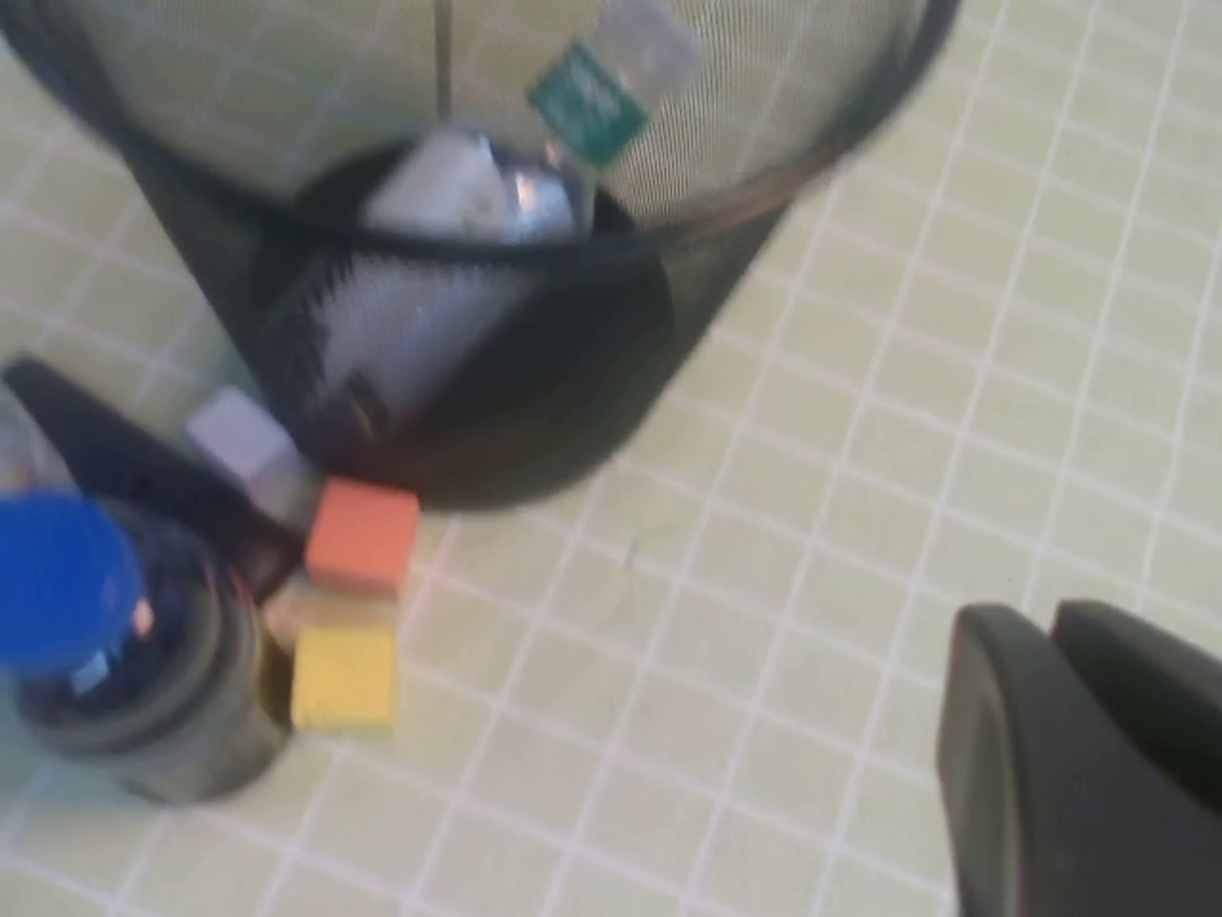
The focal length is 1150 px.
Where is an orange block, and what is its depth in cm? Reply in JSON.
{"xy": [358, 553], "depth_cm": 42.4}
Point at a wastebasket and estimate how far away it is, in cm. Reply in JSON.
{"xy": [287, 113], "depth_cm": 47.6}
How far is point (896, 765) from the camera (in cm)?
46.3
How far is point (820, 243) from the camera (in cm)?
54.4
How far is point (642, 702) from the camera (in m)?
0.454
